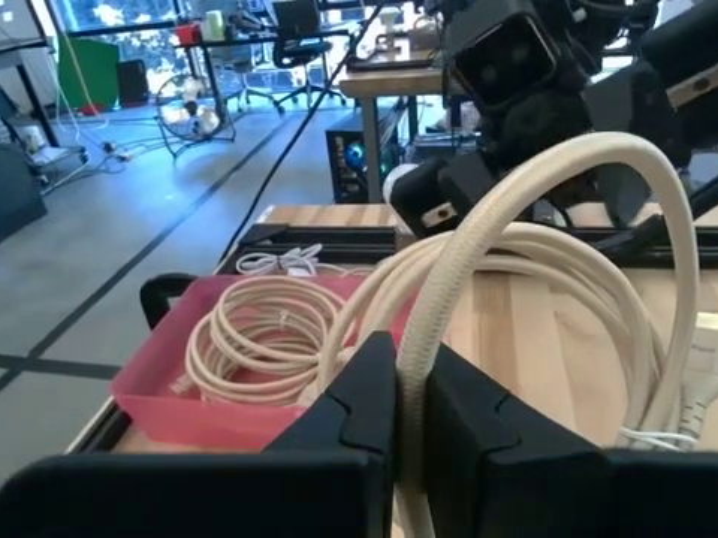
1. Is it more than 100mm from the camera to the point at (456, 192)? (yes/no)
Yes.
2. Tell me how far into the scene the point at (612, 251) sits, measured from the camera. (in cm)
It's about 59.5cm away.
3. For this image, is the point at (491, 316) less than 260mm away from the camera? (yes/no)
No.
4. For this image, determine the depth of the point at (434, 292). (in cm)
8.4cm, roughly.
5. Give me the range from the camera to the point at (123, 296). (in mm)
Close to 2298mm.
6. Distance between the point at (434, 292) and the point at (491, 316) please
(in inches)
Approximately 19.1in.
